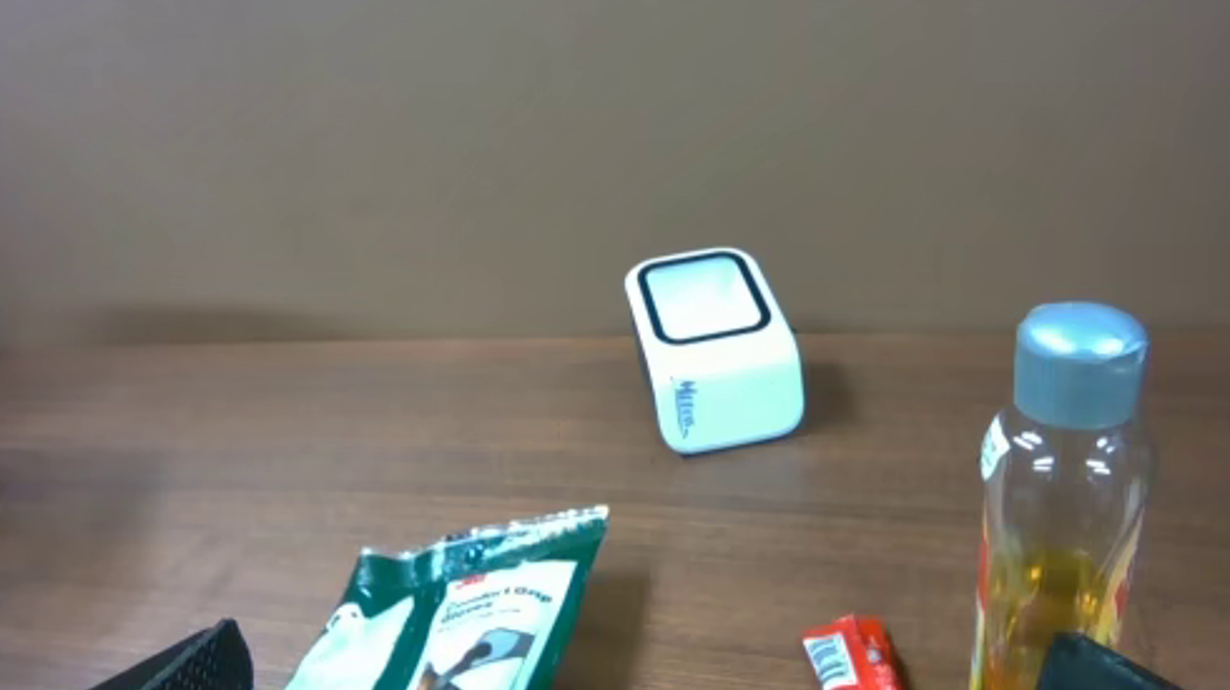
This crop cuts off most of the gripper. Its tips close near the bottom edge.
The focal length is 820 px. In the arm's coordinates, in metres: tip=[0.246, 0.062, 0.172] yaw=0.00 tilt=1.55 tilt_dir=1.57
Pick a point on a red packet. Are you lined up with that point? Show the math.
Red packet: at (847, 646)
Spot straight below the gripper: below the image
Offset right in the image: about 0.060 m
Offset up in the image: about 0.174 m
Image right, in the arm's axes = (cos(yaw), sin(yaw)) = (cos(0.00), sin(0.00)) = (1.000, 0.000)
Image up, in the arm's axes = (-sin(yaw), cos(yaw)) = (0.000, 1.000)
Move = offset right * image right + offset up * image up = 0.060 * (1.000, 0.000) + 0.174 * (0.000, 1.000) = (0.060, 0.174) m
Target = tip + move = (0.246, 0.062) + (0.060, 0.174) = (0.306, 0.236) m
Length of the move = sqrt(0.060^2 + 0.174^2) = 0.184 m
Lined up (within 0.02 m)? 0.184 >= 0.02, so no
